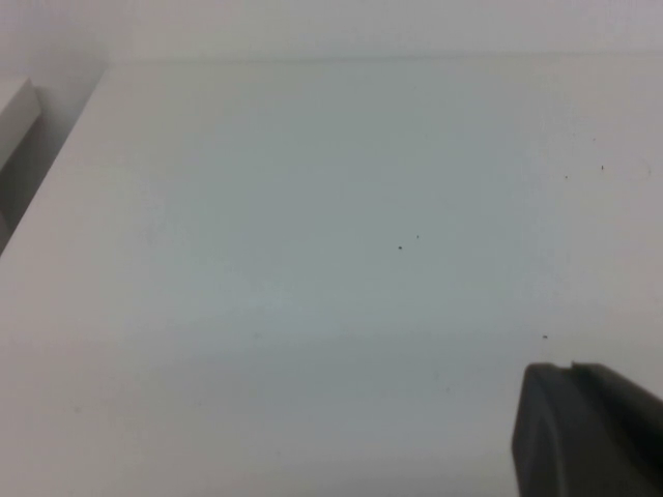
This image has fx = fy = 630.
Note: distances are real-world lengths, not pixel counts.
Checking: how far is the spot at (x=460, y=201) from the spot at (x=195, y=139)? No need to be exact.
~22 centimeters
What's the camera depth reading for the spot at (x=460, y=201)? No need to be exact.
~42 centimeters
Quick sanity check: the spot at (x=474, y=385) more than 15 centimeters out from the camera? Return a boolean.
true
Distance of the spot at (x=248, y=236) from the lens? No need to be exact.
~40 centimeters
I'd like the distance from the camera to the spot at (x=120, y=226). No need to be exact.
~42 centimeters
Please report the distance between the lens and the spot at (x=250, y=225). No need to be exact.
~41 centimeters
